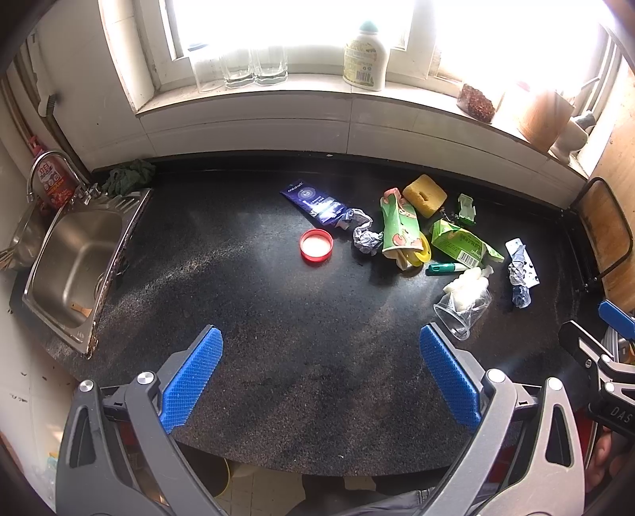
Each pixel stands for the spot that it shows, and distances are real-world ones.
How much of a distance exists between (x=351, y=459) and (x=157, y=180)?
26.79 inches

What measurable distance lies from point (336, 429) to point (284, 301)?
7.76 inches

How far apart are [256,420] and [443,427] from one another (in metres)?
0.264

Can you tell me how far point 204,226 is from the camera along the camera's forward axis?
41.2cm

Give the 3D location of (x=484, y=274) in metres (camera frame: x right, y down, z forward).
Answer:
(0.288, 0.030, 0.351)

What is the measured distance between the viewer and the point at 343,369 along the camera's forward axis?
301 millimetres

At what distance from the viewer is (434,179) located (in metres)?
0.447

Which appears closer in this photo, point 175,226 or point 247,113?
point 247,113

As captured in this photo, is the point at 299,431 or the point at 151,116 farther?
the point at 151,116

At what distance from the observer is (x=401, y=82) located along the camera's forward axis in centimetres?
36.5

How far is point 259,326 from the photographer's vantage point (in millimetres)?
328

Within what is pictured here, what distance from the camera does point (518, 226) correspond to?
16.84 inches

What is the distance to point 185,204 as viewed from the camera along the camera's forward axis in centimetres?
43.9

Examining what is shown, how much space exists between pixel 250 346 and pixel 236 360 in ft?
0.092

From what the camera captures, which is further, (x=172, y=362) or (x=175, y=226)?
(x=175, y=226)

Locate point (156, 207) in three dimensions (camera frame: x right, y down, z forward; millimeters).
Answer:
(-353, -107, 438)

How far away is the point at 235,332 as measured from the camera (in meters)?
0.322

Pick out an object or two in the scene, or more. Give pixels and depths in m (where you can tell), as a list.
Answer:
- green carton (462, 242): 0.359 m
- blue wrapper (314, 203): 0.415 m
- crushed green paper cup (399, 224): 0.337 m
- blister pack (522, 269): 0.348 m
- steel sink (76, 261)
- red lid (316, 244): 0.389 m
